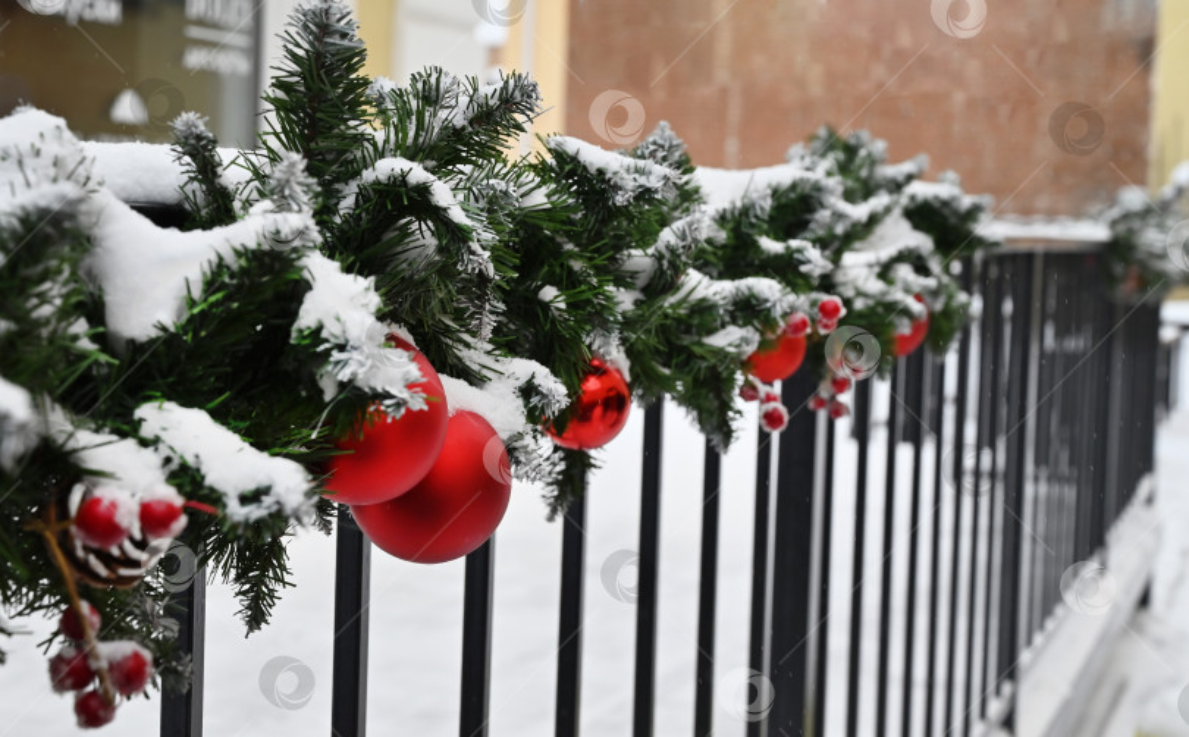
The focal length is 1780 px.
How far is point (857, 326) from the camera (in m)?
1.765
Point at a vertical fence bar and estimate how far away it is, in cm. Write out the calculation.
Pixel: (1016, 469)
Edges: (1007, 728), (1025, 257)
Span in pixels = √((1025 - 1007)² + (728 - 257)²) = 471 px
True span ≈ 83.3 cm
Distance from the camera = focal length × true span / span in pixels = 1780 × 83.3 / 471 = 314.8 cm
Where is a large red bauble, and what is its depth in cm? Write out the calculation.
Pixel: (392, 445)
Edges: (347, 502), (441, 380)
Span in pixels = √((441 - 347)² + (502 - 380)²) = 154 px
True span ≈ 8.1 cm
Distance from the camera = focal length × true span / span in pixels = 1780 × 8.1 / 154 = 93.6 cm
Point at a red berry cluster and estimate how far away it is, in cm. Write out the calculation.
Pixel: (97, 667)
Edges: (71, 608), (115, 715)
Span in pixels = √((115 - 71)² + (715 - 608)²) = 116 px
True span ≈ 5.2 cm
Distance from the camera = focal length × true span / span in pixels = 1780 × 5.2 / 116 = 79.8 cm
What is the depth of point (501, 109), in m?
1.009
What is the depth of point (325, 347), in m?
0.855
